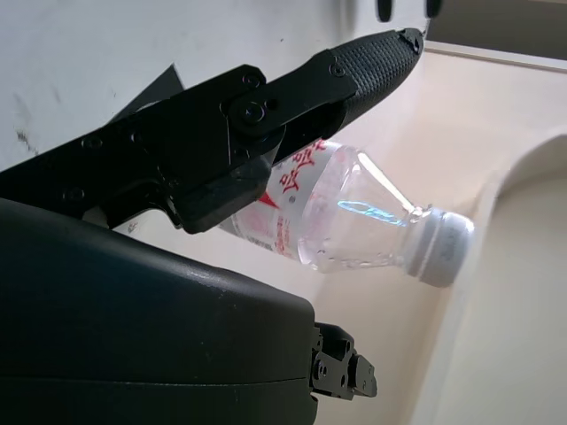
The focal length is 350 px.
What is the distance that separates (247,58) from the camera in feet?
0.834

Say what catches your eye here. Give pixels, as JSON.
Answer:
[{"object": "bottle", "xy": [354, 213]}]

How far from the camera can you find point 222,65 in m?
0.233
